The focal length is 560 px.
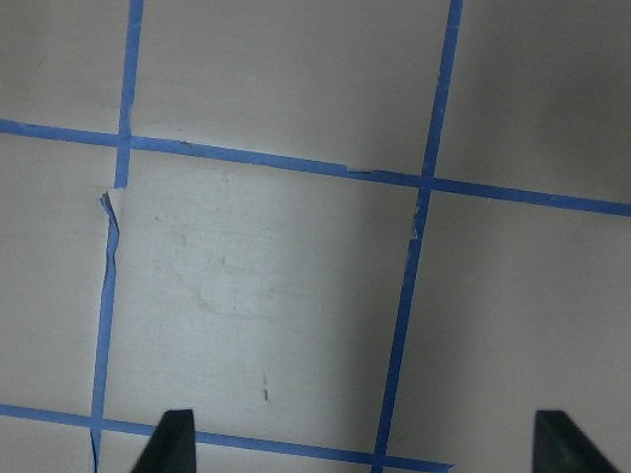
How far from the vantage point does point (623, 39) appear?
42.4 cm

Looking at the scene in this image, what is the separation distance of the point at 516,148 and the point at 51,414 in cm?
44.2

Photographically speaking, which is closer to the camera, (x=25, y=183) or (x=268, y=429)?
(x=25, y=183)

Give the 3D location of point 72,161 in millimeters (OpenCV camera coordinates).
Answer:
(-192, -60, 440)

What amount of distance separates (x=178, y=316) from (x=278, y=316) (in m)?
0.082

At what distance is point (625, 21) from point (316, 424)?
15.94 inches

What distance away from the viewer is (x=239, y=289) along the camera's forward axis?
45.7 centimetres

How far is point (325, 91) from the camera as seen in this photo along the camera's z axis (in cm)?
43.1

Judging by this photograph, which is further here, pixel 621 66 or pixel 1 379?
pixel 1 379

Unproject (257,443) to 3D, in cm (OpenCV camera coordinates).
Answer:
(-4.9, 17.6, 47.7)

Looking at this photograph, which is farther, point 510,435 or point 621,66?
point 510,435

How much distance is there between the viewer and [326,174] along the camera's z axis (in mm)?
442

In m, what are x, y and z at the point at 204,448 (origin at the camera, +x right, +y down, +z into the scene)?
(-0.094, 0.180, 0.478)

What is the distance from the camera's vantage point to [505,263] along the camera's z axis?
17.81 inches

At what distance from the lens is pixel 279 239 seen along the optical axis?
45.0 cm

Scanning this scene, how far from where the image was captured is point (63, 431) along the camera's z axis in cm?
47.6

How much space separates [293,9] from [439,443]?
1.229 ft

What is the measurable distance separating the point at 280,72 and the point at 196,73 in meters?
0.065

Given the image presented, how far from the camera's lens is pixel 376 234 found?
17.68 inches

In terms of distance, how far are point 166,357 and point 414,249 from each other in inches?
8.78

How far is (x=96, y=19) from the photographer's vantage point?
423mm
